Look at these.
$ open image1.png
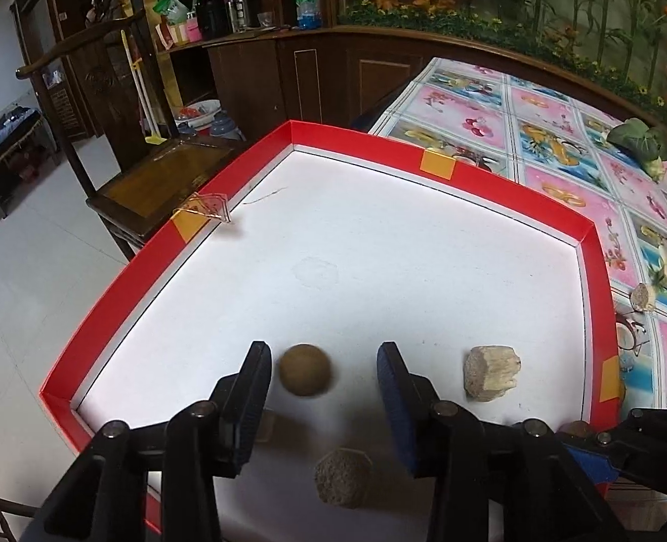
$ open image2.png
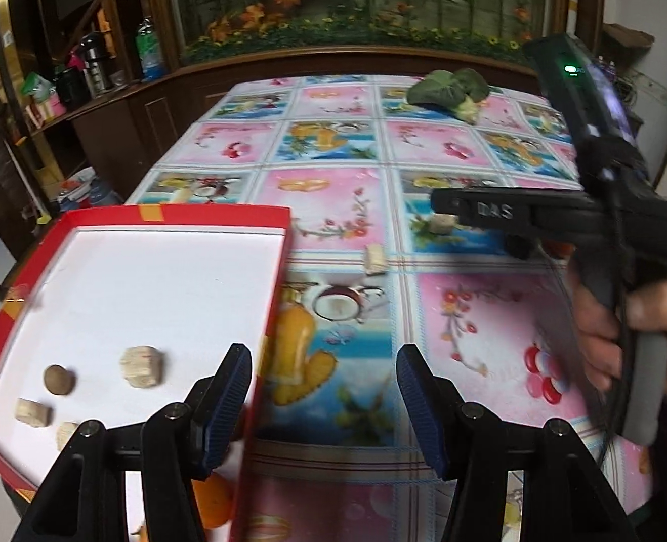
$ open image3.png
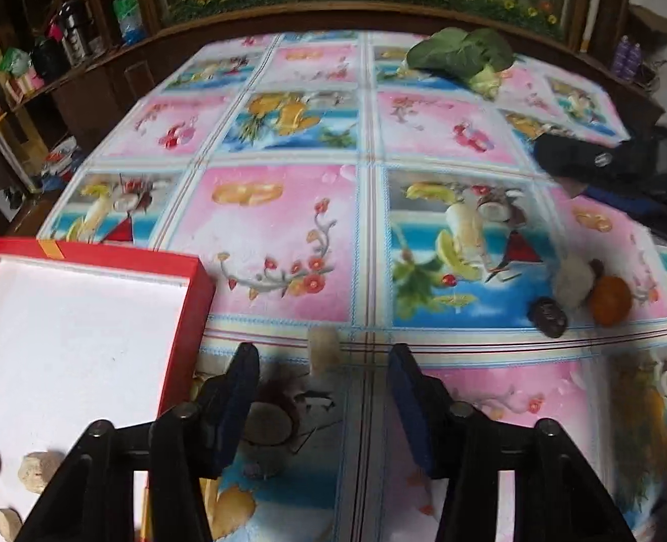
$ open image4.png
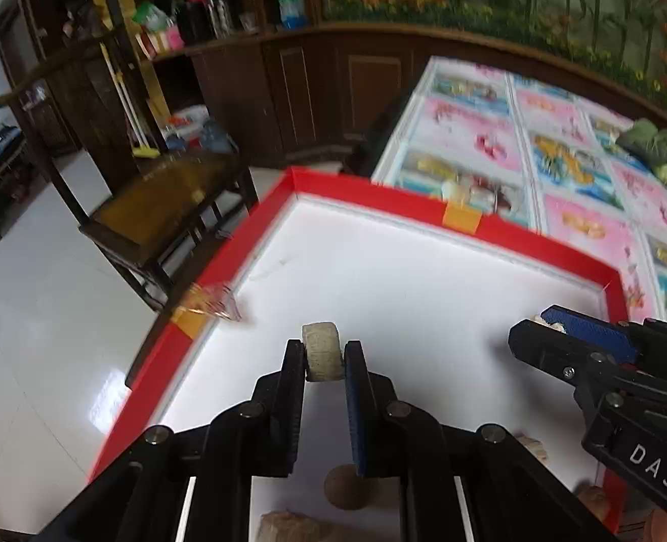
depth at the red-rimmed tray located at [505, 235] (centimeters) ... 18.9
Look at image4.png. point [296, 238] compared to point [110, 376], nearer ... point [296, 238]
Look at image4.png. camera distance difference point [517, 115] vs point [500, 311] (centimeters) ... 18.6
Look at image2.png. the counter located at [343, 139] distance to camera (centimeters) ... 38.9
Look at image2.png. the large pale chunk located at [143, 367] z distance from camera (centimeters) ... 15.2
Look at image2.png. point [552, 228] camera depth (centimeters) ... 10.7
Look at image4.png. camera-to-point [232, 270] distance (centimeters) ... 18.1
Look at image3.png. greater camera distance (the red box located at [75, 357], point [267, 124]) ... point [267, 124]
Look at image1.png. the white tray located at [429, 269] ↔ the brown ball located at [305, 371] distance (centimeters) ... 9.6
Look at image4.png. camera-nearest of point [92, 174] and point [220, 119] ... point [220, 119]
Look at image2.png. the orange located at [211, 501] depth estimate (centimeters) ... 10.9
